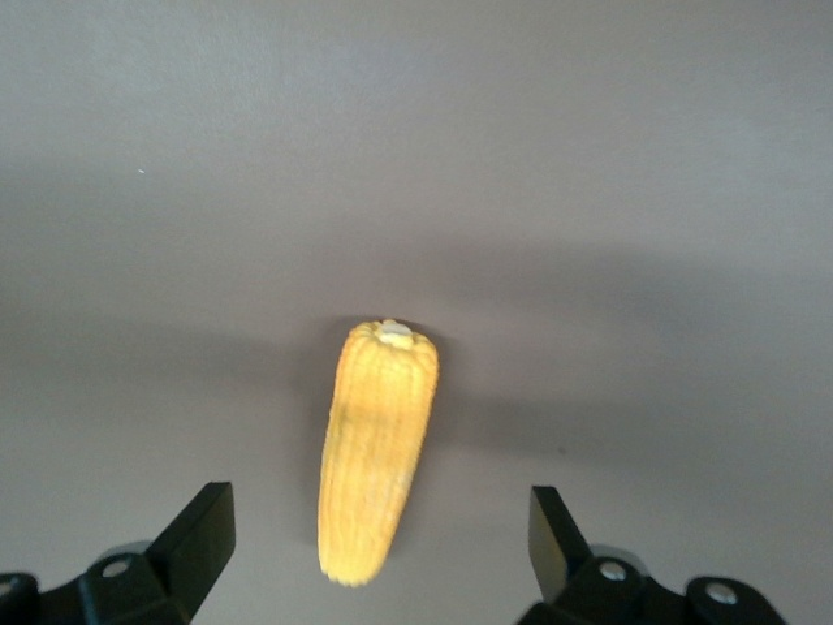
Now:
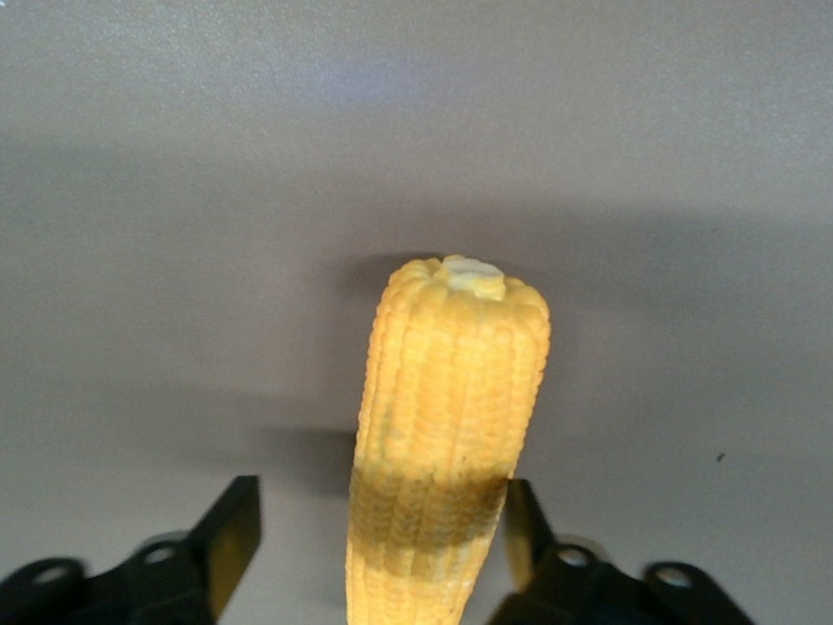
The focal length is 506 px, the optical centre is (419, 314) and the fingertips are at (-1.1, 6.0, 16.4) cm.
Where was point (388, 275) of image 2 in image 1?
[349, 330]
